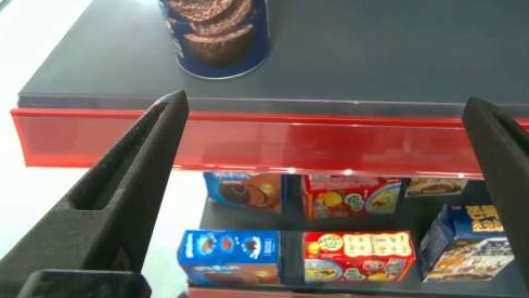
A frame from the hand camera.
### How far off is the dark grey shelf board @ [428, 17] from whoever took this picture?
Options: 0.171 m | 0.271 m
0.271 m

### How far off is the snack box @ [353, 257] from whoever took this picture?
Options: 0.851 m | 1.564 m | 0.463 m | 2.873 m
0.463 m

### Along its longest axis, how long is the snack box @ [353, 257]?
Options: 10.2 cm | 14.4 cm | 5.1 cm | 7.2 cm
14.4 cm

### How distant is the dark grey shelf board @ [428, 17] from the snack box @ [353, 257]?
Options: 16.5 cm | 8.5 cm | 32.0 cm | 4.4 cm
32.0 cm

